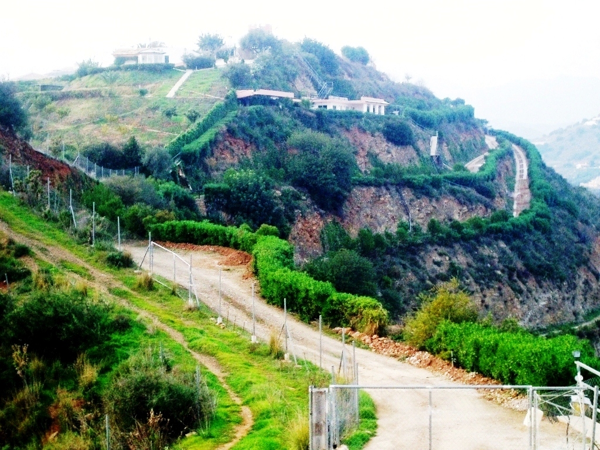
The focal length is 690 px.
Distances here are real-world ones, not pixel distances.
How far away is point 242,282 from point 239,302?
7.60 ft

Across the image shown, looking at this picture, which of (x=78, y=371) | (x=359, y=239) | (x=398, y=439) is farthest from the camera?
(x=359, y=239)

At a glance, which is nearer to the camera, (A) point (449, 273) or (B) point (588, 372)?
(B) point (588, 372)

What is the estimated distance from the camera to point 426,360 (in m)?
18.6

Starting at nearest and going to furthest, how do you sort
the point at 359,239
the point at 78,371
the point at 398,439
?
the point at 398,439
the point at 78,371
the point at 359,239

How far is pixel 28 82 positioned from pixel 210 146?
32.7 meters

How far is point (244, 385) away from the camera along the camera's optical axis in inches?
617

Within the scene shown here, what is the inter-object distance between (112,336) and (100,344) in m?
0.46

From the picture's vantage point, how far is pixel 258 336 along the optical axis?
20.3 meters

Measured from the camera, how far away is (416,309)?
43.9 m

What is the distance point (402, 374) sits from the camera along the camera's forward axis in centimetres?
1762

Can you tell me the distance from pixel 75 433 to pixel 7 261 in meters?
9.36

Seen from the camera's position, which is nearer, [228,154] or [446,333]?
[446,333]

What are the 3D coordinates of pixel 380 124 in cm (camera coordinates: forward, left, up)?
(7944, -932, 1162)

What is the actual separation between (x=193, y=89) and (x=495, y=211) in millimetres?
33122

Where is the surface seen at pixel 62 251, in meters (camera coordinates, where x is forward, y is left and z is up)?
(24.81, 8.58, -0.96)

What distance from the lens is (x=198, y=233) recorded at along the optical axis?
31375 millimetres

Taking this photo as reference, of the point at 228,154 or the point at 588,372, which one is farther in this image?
the point at 228,154

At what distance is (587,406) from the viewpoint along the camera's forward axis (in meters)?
12.4

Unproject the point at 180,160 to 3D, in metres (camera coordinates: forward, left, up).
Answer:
(49.78, 8.68, 4.65)

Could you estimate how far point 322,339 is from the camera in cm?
2058

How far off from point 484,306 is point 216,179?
2205 centimetres

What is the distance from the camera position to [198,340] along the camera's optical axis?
18375 millimetres
